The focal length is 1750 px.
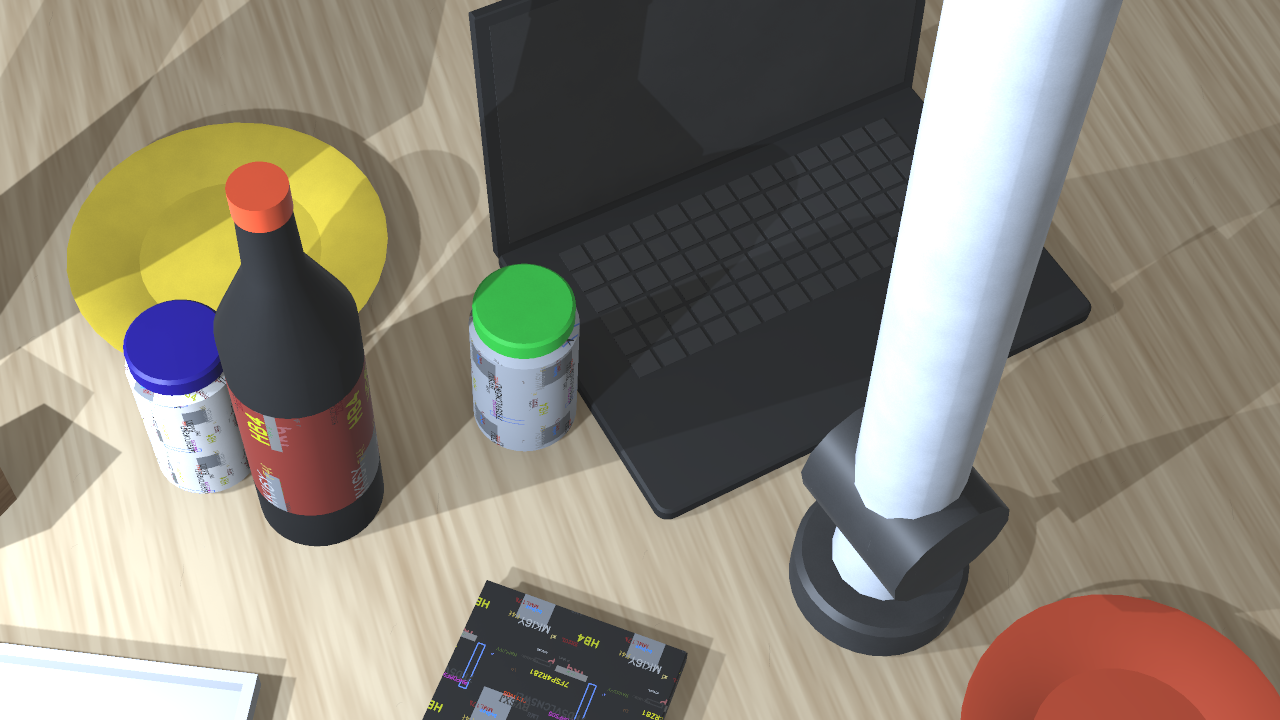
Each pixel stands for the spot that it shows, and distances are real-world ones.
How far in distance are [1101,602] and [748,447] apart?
0.764 ft

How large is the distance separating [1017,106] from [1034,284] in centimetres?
56.3

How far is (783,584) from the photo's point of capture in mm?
1062

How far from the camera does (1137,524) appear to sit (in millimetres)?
1097

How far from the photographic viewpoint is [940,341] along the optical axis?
0.78 m

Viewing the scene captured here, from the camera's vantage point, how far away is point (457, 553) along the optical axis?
41.84 inches

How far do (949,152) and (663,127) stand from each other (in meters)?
0.51

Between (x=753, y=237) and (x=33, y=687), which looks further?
(x=753, y=237)

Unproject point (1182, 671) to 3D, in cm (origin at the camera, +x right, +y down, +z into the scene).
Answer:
(32.1, 18.4, 103.5)

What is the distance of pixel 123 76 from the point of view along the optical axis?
1255mm

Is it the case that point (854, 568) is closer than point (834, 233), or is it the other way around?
point (854, 568)

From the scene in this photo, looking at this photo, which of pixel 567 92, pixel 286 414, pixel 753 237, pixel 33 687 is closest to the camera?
pixel 286 414

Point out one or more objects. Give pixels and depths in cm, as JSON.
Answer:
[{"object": "jar", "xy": [524, 356], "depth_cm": 101.0}, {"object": "bottle", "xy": [296, 372], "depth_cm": 90.3}]

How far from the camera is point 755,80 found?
1.18 m

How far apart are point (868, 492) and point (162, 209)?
541 mm

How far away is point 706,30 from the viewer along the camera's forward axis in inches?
43.99

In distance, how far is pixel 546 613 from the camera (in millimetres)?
1029

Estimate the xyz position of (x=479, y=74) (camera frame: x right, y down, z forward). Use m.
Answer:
(-0.096, -0.170, 1.044)
